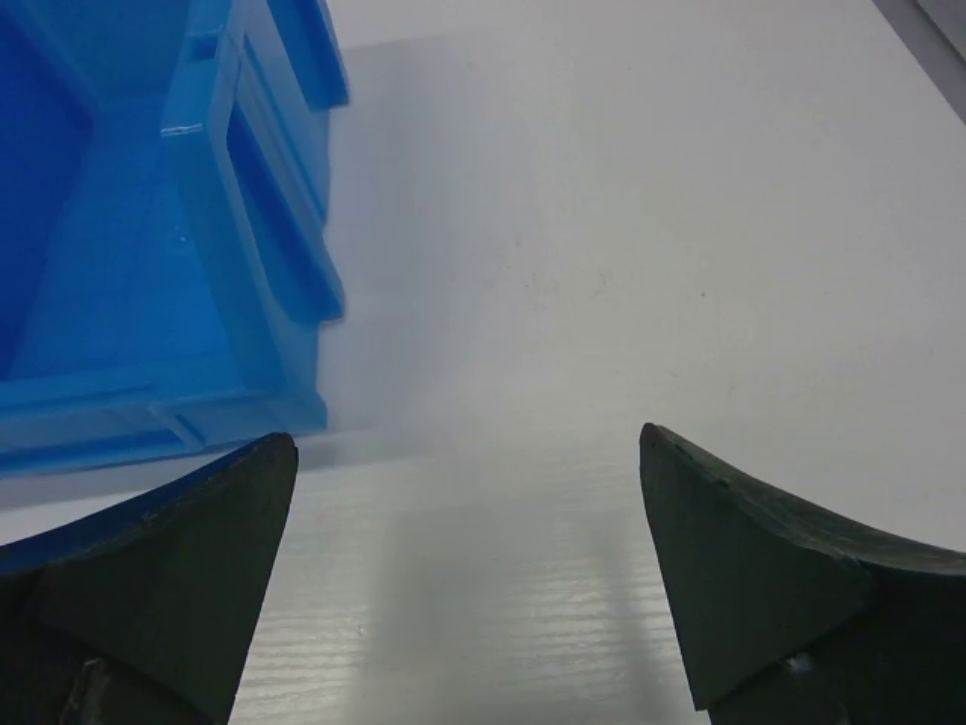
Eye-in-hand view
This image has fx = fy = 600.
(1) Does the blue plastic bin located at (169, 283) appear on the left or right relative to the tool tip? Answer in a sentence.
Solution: Measured against the claw, the blue plastic bin lies left.
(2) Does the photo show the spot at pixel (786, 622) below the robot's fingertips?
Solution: Yes.
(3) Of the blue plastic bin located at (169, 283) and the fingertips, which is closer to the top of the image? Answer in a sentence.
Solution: The blue plastic bin located at (169, 283) is closer to the top edge than the fingertips.
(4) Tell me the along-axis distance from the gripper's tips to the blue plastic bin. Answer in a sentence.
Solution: Counting only the direction the gripper points, the blue plastic bin is ahead of the jaw tips by 4.4 inches.
